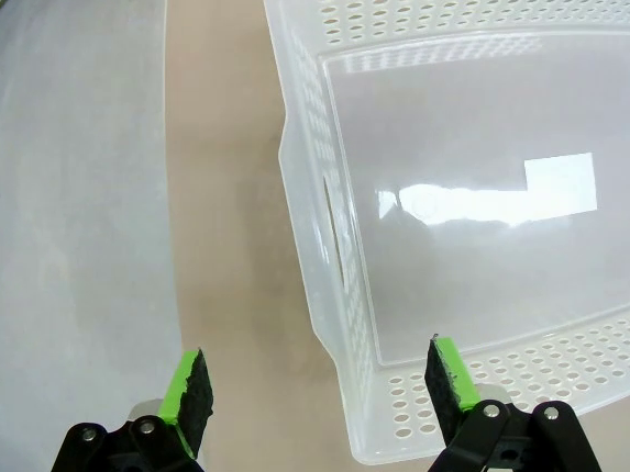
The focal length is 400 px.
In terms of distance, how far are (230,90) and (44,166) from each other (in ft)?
3.996

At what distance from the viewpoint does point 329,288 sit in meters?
0.153

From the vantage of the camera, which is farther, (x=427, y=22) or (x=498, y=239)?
(x=498, y=239)

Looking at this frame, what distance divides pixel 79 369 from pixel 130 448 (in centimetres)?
139.1

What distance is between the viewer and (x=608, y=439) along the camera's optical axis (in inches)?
8.63

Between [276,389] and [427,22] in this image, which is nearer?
[427,22]

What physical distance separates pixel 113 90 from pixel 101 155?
199 millimetres

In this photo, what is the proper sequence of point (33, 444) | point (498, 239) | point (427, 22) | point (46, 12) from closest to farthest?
1. point (427, 22)
2. point (498, 239)
3. point (46, 12)
4. point (33, 444)

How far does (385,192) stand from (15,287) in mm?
1503

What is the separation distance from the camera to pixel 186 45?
215mm

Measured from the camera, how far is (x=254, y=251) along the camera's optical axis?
9.00 inches

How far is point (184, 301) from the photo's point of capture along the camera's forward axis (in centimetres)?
23.8

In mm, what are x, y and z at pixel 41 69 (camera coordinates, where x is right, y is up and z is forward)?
(-927, 568, 1041)

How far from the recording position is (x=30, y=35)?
102.7 centimetres

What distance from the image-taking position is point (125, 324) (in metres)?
1.120

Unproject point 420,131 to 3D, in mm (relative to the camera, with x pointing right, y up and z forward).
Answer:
(58, 57, 208)

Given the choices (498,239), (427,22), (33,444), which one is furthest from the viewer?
(33,444)

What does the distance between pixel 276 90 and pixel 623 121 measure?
0.219 metres

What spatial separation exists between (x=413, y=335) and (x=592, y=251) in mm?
125

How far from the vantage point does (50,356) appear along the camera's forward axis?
118.9 cm

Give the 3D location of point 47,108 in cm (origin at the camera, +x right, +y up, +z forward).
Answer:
(-87.9, 42.3, 105.7)

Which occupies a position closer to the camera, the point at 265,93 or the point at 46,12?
the point at 265,93

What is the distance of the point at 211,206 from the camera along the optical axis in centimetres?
22.8
